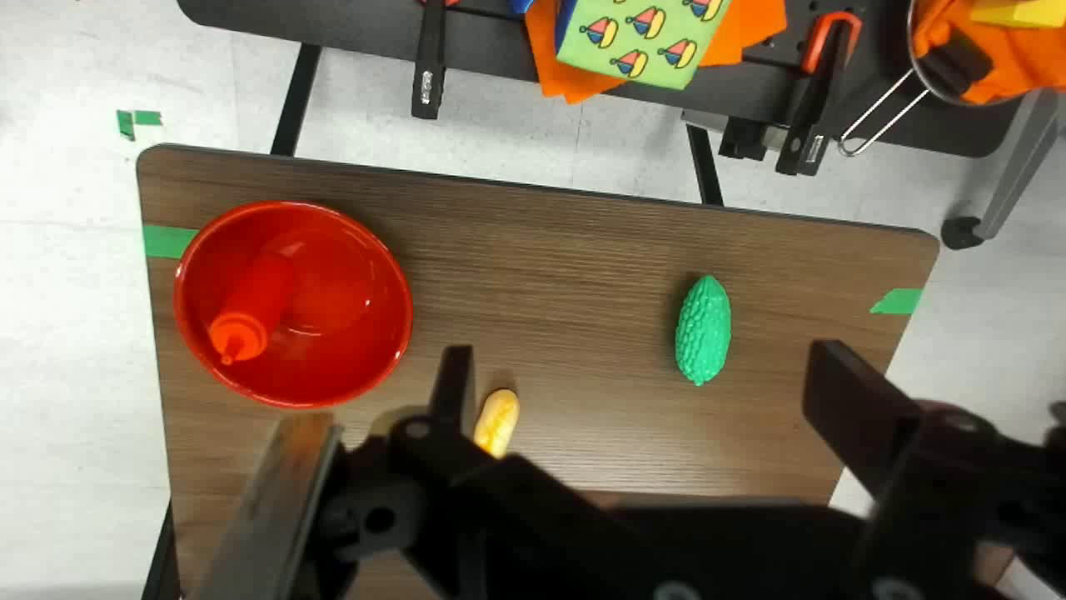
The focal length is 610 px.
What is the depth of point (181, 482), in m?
0.547
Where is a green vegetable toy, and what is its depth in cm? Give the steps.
Location: (704, 331)
Edges: (702, 275), (702, 384)
Apparent size = 384 - 275 = 109 px
Actual size ≈ 9.4 cm
Distance from the camera = focal length * actual size / apparent size = 610 * 9.4 / 109 = 52.6 cm
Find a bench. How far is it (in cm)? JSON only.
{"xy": [567, 259], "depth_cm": 49.5}
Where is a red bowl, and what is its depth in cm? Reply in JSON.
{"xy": [355, 342], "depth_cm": 49.4}
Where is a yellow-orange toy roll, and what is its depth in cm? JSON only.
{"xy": [496, 417], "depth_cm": 52.2}
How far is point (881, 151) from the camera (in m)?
1.276
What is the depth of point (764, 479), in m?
0.617
